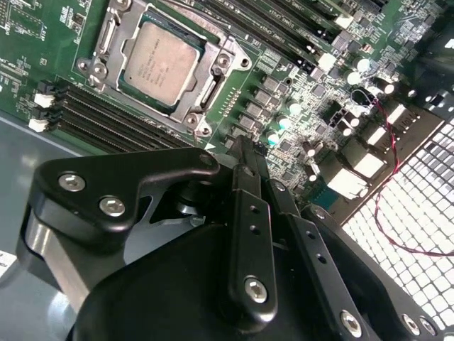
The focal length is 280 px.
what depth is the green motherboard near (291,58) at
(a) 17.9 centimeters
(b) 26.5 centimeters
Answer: (a) 17.9 centimeters
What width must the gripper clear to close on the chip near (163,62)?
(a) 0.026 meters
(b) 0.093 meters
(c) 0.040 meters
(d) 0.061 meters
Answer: (c) 0.040 meters
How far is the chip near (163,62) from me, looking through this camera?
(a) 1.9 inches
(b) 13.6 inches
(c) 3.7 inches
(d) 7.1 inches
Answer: (d) 7.1 inches
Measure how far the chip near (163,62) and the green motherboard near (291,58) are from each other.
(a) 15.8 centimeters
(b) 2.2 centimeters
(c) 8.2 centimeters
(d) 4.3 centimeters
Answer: (c) 8.2 centimeters
